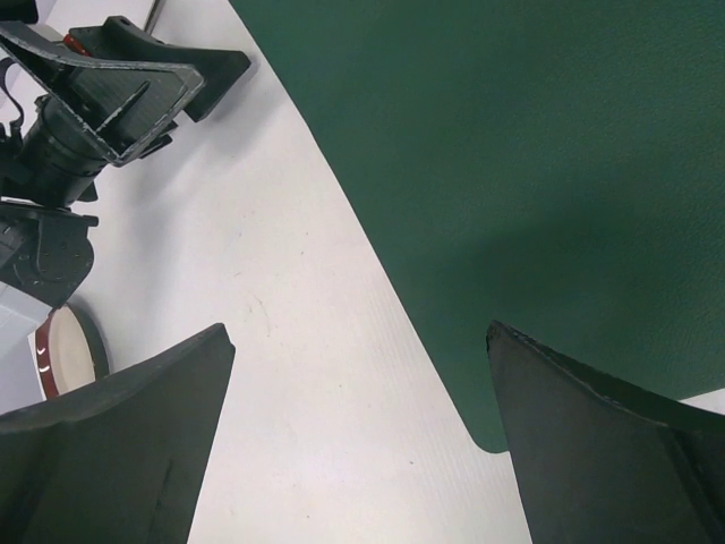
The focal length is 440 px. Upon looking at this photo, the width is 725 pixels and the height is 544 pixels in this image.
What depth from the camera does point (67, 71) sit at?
28.2cm

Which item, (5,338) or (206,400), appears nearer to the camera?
(206,400)

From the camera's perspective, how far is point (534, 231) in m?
0.251

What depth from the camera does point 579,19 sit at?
226 millimetres

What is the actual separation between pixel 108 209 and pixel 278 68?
0.321 metres

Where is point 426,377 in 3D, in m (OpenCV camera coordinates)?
(0.043, 0.068, 0.304)

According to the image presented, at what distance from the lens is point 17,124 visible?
33.8 centimetres

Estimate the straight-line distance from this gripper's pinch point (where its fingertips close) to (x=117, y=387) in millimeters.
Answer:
77

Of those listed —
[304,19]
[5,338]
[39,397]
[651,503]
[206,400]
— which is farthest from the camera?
[39,397]

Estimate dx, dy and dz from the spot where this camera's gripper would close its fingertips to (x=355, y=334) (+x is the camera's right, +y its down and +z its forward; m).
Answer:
(-0.005, 0.025, 0.187)

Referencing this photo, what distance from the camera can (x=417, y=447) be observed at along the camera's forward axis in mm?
314

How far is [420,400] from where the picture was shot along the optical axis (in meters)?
0.308

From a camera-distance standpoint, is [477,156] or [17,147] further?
[17,147]

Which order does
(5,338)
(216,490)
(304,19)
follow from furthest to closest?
(216,490) > (5,338) > (304,19)

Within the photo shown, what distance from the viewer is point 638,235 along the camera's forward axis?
22.2 centimetres

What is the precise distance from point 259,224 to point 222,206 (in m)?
0.053

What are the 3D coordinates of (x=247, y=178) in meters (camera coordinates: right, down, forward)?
(-0.102, -0.088, 0.388)

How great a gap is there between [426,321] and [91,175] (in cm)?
30.6

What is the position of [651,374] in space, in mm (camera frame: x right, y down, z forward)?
(148, 49, 225)

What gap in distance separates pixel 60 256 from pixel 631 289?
1.398 feet

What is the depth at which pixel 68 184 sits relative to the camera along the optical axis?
0.362 metres

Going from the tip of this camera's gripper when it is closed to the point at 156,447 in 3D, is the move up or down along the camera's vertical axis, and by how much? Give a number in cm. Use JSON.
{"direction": "down", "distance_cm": 1.9}

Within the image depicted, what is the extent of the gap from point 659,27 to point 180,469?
268 millimetres

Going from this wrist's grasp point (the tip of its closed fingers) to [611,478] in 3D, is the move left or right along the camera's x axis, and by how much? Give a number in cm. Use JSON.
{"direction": "right", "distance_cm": 4.4}

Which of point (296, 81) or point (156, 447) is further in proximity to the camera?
point (296, 81)

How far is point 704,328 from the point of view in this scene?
0.210 m

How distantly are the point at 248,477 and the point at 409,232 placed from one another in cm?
30.2
